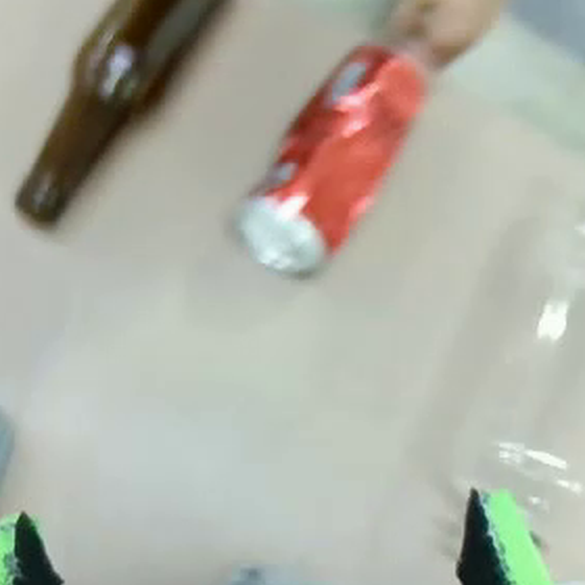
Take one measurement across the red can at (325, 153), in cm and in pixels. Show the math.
Real size ≈ 5.5 cm
Opposite edges: (289, 132), (379, 185)
Size in pixels = √((379 − 289)² + (185 − 132)²) = 104 px
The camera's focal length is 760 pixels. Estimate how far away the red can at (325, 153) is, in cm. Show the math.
Depth = focal length × real size / size in pixels = 760 × 5.5 / 104 = 40.2 cm
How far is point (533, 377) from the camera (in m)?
0.41
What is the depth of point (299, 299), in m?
0.40
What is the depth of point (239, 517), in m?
0.36
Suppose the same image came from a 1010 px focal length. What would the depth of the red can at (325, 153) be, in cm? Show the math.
Depth = focal length × real size / size in pixels = 1010 × 5.5 / 104 = 53.4 cm
